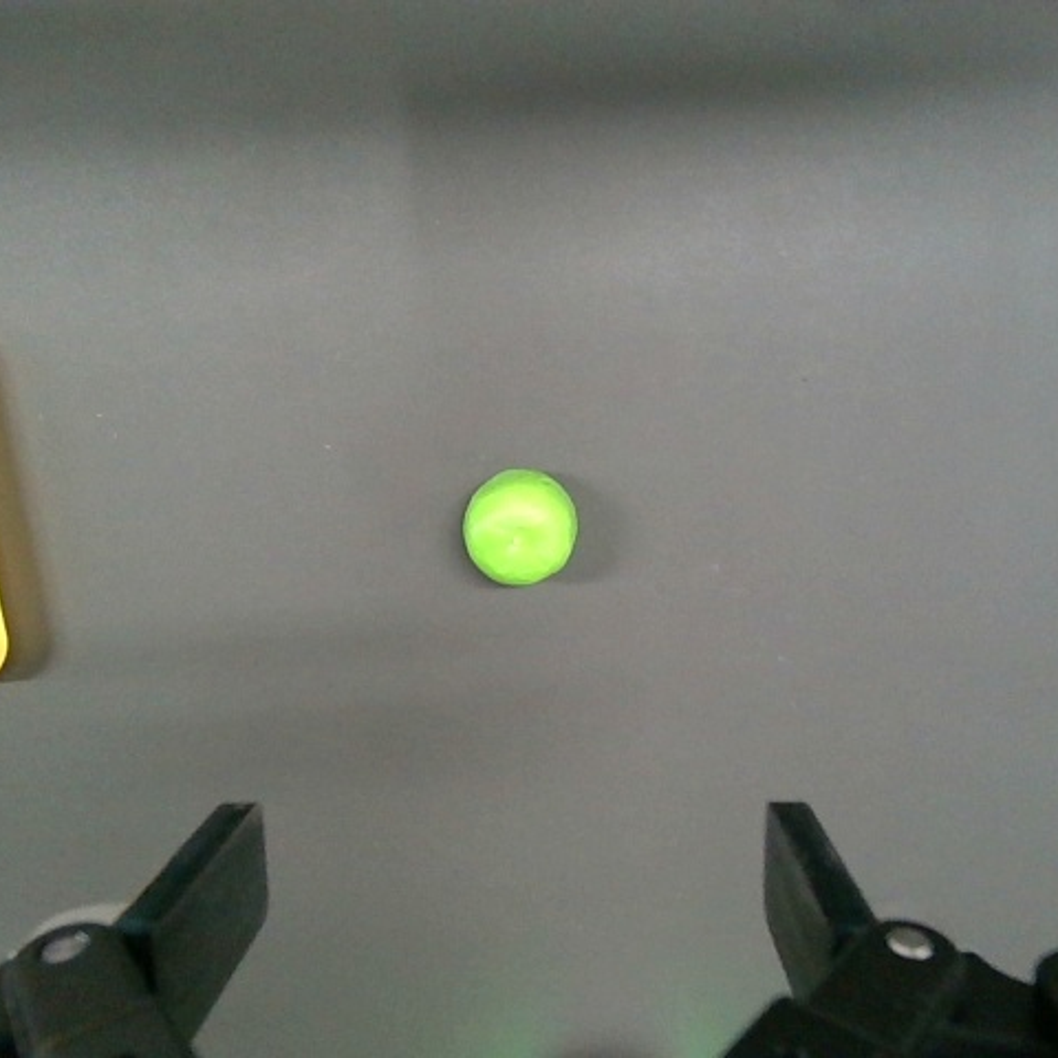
required jaw opening for the apple at 519,530 (mm)	77
